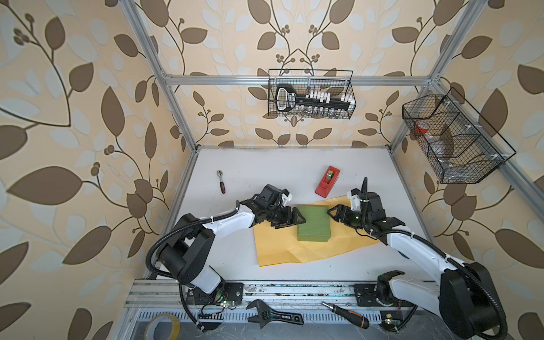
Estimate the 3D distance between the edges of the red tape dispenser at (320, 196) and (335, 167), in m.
0.167
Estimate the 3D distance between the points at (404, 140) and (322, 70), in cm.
63.7
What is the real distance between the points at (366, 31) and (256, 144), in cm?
75.1
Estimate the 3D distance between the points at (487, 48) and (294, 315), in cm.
110.5
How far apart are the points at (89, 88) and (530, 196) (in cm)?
124.5
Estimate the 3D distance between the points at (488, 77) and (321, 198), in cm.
73.7
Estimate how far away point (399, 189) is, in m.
1.046
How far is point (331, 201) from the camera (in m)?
0.992
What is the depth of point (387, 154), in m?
1.195
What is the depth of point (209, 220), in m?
0.495
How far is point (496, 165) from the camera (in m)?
0.625
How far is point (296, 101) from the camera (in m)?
0.863
